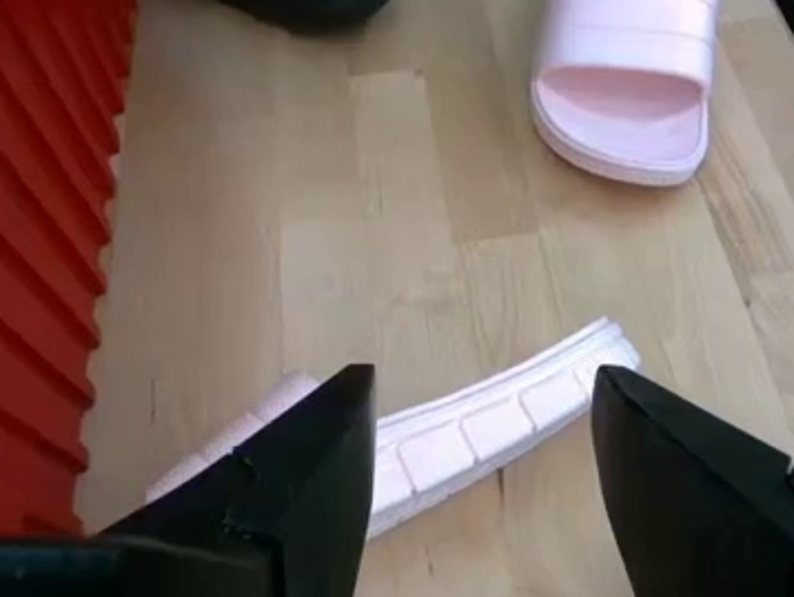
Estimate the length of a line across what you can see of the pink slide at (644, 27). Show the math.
True span ≈ 9.1 cm
Edge pixels: (545, 19), (713, 33)
Span in the image = sqrt((713 - 545)^2 + (33 - 19)^2) = 169 px
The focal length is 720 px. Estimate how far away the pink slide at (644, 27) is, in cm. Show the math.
Distance = focal length * true span / span in the image = 720 * 9.1 / 169 = 38.8 cm
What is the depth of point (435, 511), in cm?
32.7
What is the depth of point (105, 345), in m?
0.373
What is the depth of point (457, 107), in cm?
44.0
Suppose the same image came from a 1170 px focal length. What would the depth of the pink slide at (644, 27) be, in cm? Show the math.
Distance = focal length * true span / span in the image = 1170 * 9.1 / 169 = 63.0 cm
